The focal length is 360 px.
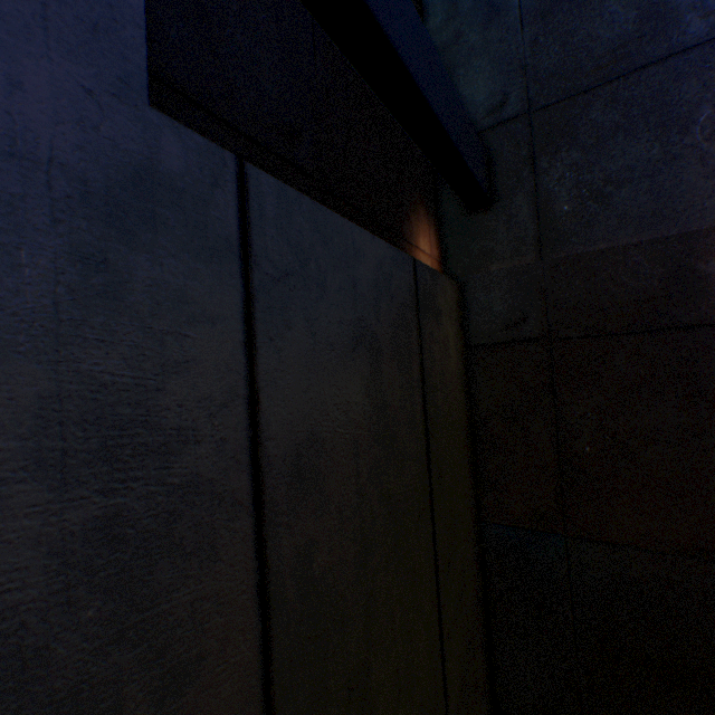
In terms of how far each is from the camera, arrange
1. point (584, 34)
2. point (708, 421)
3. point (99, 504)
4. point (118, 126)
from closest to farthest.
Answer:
point (99, 504)
point (118, 126)
point (708, 421)
point (584, 34)

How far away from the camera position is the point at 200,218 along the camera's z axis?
2.24ft

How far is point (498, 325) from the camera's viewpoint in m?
2.00

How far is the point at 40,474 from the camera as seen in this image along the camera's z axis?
0.46m

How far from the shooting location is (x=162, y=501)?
584mm

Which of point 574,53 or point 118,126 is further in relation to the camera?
point 574,53

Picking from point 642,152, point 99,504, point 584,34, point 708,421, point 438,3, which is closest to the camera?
point 99,504

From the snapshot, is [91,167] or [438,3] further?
[438,3]

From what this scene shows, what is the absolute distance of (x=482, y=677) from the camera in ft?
6.23

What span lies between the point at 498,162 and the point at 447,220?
40 centimetres

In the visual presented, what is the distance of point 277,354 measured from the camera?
83 cm

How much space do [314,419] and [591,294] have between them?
159 cm

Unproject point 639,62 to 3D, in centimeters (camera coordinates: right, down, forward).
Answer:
(131, -138, 167)

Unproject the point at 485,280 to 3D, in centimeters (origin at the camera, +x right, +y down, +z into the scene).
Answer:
(73, -44, 204)

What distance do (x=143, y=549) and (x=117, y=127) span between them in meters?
0.67

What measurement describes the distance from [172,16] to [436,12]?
2.17 meters

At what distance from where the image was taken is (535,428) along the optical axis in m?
1.90

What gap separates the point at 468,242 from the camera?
2.09 meters

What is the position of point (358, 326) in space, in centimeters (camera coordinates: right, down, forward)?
(0, -10, 113)

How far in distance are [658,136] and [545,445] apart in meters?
1.53

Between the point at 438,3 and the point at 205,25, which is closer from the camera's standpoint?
the point at 205,25

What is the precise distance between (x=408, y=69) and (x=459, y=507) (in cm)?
182

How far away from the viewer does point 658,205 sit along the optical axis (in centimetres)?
163
